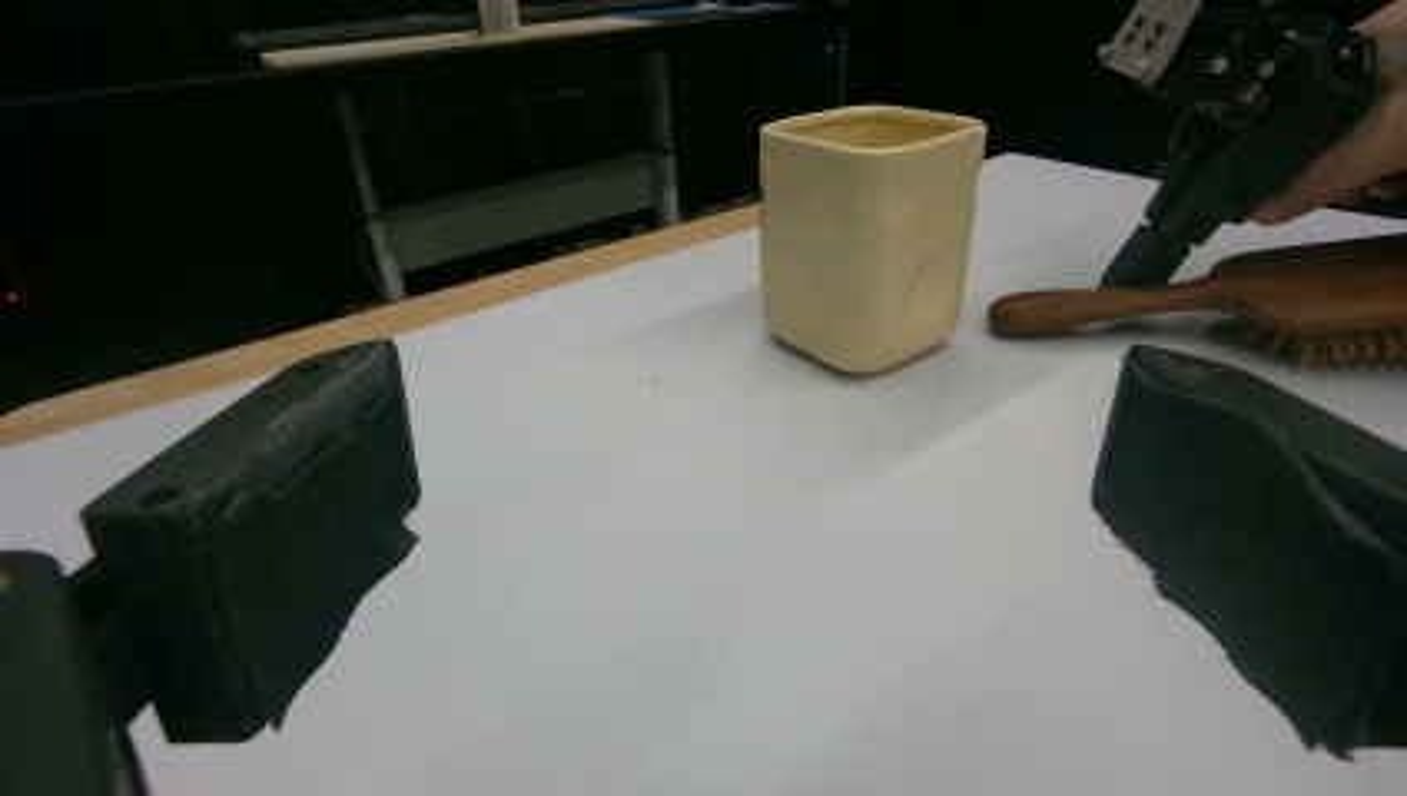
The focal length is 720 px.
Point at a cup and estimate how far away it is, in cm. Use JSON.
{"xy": [871, 167], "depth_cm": 29.3}
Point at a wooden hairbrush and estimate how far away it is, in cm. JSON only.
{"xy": [1312, 296], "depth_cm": 32.8}
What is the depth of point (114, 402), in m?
0.40
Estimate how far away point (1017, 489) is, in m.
0.28
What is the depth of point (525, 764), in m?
0.19
